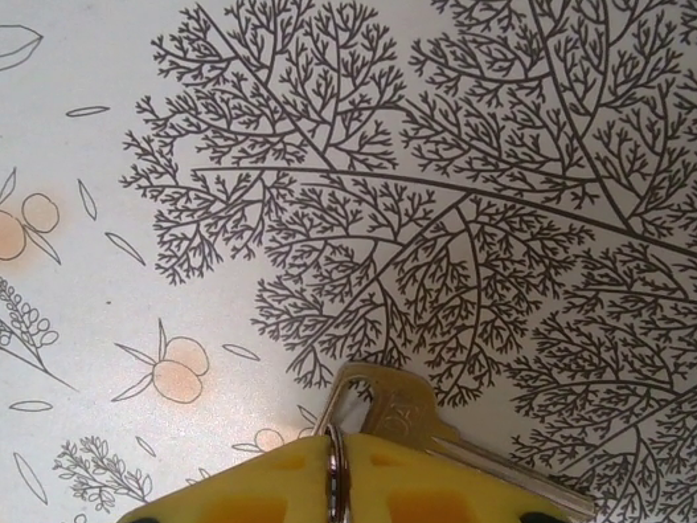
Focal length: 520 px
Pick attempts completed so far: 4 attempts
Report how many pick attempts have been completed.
4 attempts
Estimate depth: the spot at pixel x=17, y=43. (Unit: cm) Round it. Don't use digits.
Ten centimetres
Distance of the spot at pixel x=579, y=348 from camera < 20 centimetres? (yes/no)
Yes
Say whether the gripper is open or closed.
Closed, or nearly so
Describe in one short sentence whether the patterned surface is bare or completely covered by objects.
The patterned surface is mostly bare.
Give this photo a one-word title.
Key
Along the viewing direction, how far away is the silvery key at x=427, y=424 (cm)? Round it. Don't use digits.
Ten centimetres
